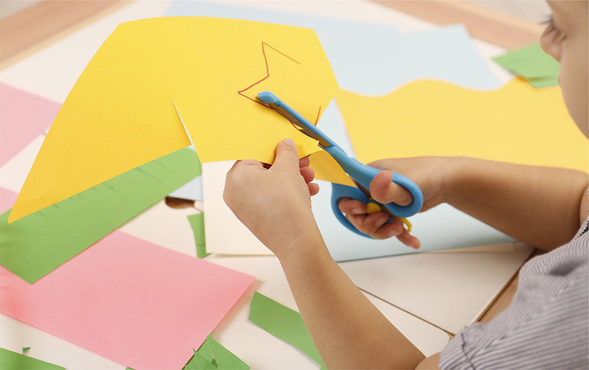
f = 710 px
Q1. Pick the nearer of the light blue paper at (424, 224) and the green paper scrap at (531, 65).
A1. The light blue paper.

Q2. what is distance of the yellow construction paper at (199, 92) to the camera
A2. Roughly 0.466 m.

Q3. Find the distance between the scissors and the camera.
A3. Roughly 0.524 m.

